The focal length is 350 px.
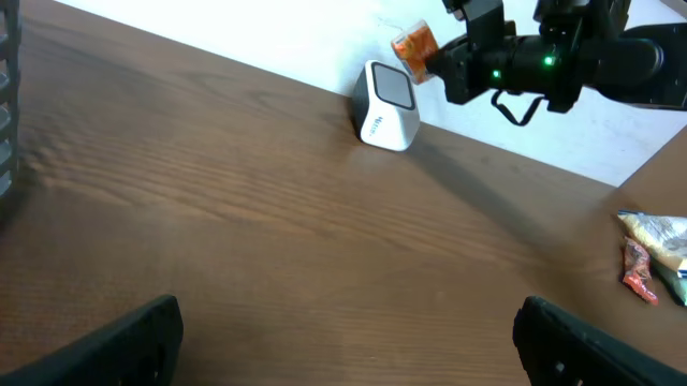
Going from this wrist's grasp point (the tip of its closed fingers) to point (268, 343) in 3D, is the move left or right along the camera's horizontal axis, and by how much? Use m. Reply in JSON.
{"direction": "left", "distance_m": 0.051}

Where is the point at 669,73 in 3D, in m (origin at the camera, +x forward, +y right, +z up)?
(0.257, 0.241, 0.090)

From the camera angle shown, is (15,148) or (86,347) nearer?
(86,347)

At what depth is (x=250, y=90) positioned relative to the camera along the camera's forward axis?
0.48 meters

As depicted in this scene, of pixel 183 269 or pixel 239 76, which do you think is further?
pixel 239 76

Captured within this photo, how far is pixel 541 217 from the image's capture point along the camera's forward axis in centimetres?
57.3

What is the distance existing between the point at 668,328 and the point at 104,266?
660mm

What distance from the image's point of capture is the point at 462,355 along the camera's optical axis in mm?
297

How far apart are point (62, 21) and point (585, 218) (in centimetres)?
86.5

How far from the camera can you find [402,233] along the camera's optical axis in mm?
388

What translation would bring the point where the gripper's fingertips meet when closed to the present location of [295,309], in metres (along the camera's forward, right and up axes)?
(0.169, -0.037, -0.054)

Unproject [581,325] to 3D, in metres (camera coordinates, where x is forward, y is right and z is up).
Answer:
(0.073, 0.050, -0.028)

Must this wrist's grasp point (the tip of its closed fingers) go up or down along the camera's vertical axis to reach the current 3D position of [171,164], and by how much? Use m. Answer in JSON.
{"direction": "up", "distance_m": 0.060}

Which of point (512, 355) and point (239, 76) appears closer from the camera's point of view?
point (512, 355)

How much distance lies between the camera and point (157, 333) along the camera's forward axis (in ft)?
0.28

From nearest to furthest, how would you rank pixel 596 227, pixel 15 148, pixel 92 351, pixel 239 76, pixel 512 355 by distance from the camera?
pixel 92 351 < pixel 15 148 < pixel 512 355 < pixel 239 76 < pixel 596 227

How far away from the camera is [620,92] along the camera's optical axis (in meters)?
0.29

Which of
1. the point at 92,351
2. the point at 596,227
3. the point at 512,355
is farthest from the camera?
the point at 596,227

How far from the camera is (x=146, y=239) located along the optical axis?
0.835 ft

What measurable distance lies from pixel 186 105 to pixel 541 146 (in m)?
0.72

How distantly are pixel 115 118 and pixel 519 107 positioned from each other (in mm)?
675

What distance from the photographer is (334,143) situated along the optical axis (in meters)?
0.47

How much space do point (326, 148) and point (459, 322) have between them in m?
0.26

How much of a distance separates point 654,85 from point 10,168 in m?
0.46

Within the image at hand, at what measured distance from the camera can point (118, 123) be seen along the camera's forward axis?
1.082ft

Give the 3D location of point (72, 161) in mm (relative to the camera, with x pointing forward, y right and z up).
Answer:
(278, -220, 26)

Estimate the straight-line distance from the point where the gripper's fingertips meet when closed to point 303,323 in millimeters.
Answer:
177
